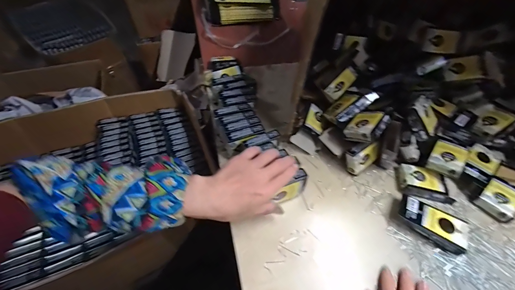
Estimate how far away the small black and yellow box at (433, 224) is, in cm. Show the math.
Edges: (399, 209), (468, 241)
Physical size ~ 12.2 cm
Apparent size = sqrt((468 - 399)**2 + (241 - 209)**2) = 76 px
Focal length ~ 230 px
Distance from the camera = focal length * physical size / apparent size = 230 * 12.2 / 76 = 36.9 cm
